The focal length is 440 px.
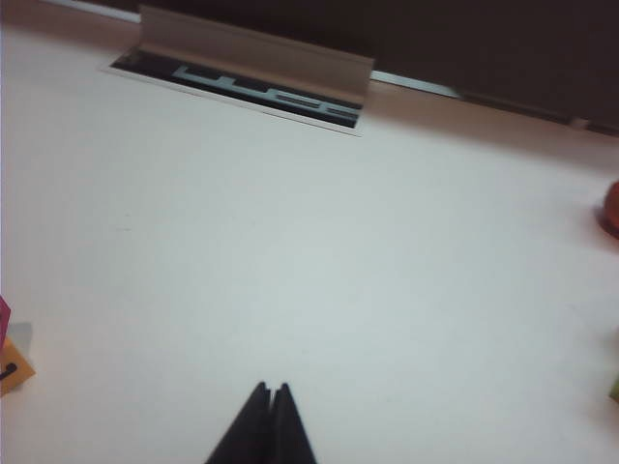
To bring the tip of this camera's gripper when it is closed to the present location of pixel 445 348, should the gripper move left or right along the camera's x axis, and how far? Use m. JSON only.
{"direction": "right", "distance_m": 0.127}

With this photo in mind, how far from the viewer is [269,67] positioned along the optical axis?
2.242 feet

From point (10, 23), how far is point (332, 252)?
675 millimetres

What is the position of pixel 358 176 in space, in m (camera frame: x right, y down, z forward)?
(0.054, -0.068, 0.547)

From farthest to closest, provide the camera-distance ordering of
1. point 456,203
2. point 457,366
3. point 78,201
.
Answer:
point 456,203 > point 78,201 > point 457,366

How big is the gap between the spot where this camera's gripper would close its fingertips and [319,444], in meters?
0.270

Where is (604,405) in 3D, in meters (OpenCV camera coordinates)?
(0.250, 0.151, 0.379)

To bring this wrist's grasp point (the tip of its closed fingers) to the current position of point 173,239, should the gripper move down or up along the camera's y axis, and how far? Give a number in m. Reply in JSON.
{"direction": "up", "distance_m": 0.028}

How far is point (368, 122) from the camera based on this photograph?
2.061ft

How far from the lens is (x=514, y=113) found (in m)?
0.683

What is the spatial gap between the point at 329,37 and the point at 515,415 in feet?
1.803

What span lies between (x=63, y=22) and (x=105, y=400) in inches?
26.13

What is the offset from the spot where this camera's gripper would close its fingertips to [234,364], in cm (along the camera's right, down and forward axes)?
(-5.8, 7.5, 27.3)

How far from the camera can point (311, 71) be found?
26.32 inches

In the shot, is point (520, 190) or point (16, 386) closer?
point (16, 386)

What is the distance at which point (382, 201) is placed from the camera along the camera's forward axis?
0.521 m

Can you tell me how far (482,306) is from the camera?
17.14 inches

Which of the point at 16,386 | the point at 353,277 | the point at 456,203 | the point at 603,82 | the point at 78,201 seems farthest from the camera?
the point at 603,82

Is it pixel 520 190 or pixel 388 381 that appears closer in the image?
pixel 388 381

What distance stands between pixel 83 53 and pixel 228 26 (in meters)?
0.225

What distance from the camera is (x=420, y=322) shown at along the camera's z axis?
16.37 inches

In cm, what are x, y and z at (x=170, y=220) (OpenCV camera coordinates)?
(-15.3, -1.0, 46.7)

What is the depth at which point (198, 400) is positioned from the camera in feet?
1.136

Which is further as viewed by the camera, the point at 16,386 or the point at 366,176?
the point at 366,176

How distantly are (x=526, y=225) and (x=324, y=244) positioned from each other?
0.245 metres

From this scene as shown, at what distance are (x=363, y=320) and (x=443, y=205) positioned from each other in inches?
7.76

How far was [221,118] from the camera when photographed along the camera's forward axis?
1.964 feet
